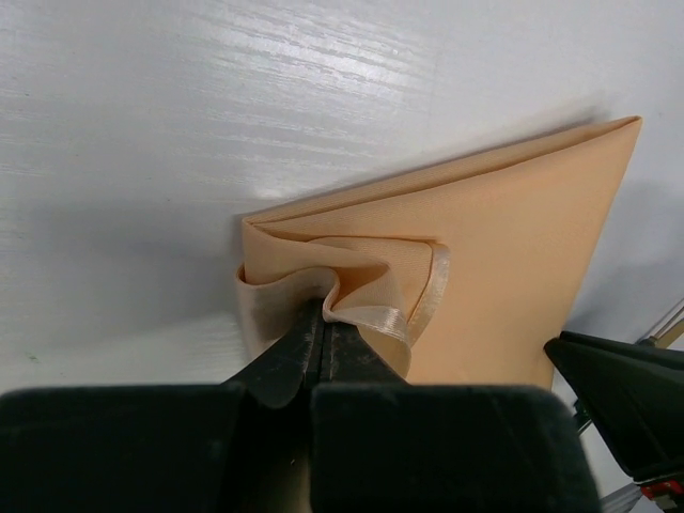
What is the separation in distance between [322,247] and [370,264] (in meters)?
0.02

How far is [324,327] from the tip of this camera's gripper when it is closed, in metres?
0.04

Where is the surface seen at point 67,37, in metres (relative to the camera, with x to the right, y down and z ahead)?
(-0.061, -0.049, 0.090)

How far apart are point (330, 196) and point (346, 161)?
0.040 ft

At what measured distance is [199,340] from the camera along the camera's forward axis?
5.70 inches

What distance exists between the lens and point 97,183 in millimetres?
107

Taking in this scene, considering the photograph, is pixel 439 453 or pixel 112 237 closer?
pixel 439 453

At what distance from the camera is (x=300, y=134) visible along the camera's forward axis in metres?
0.13

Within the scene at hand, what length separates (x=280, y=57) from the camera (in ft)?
0.37

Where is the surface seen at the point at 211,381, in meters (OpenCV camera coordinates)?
(-0.050, 0.044, 0.156)

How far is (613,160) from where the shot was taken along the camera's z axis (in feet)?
0.63

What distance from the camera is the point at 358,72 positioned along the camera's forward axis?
0.12m

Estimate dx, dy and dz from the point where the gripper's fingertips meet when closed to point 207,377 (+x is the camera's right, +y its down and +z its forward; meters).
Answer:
(-0.045, 0.027, 0.005)

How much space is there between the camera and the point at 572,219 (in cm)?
20.3

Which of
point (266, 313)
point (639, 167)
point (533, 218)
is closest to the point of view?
point (266, 313)

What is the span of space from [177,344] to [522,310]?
0.573 ft

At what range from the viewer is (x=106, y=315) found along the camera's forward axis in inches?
4.93

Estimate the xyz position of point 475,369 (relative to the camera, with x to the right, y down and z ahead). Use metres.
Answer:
(0.073, 0.060, 0.235)

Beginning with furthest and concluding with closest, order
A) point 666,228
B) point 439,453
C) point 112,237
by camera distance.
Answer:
point 666,228 → point 112,237 → point 439,453

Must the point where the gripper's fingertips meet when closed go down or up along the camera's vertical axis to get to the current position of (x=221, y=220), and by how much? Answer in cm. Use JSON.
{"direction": "up", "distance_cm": 2.9}

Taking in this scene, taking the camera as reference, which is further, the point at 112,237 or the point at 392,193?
the point at 392,193

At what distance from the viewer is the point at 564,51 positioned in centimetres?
15.7

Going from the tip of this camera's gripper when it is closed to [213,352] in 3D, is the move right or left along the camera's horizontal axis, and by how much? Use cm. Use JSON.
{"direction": "left", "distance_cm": 4.2}

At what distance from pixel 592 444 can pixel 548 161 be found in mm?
383

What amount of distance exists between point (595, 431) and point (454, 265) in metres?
0.35

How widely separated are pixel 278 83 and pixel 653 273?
301 millimetres

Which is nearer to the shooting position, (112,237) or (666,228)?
(112,237)
